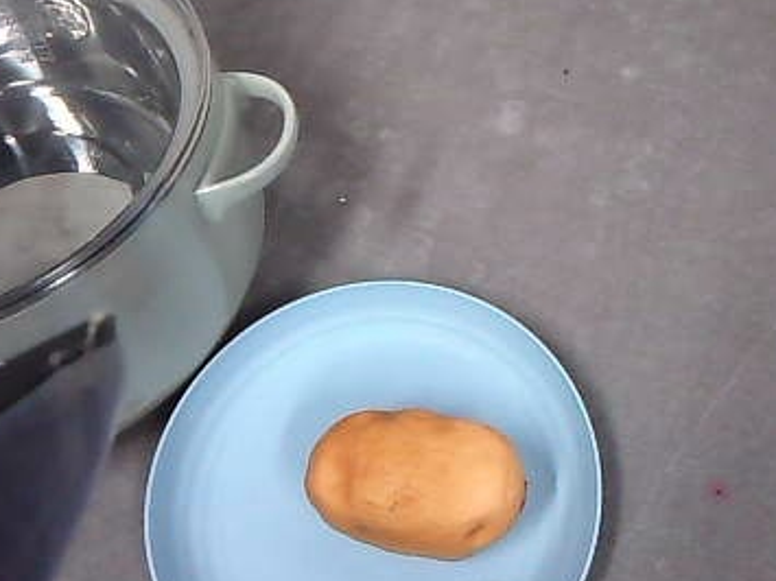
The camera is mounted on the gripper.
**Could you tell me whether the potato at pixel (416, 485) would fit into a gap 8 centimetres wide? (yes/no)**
yes

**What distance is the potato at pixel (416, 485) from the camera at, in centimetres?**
approx. 40.4 centimetres

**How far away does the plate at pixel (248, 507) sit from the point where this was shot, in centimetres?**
approx. 45.0 centimetres

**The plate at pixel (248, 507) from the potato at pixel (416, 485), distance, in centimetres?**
approx. 9.5 centimetres

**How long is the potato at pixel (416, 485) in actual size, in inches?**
approx. 3.7 inches

